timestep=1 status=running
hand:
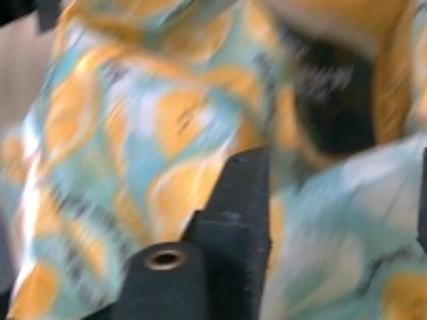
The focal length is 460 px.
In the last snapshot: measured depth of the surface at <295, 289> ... 16 cm
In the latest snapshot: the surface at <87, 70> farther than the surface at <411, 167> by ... 6 cm
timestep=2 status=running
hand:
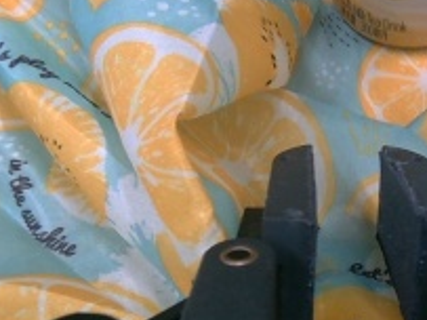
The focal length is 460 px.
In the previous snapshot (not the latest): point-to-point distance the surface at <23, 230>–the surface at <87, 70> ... 7 cm
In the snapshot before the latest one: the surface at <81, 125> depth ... 19 cm
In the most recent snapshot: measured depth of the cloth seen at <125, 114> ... 11 cm
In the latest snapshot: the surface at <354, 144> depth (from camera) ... 10 cm
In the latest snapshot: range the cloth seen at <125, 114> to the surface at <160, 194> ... 2 cm
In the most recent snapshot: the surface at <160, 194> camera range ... 11 cm
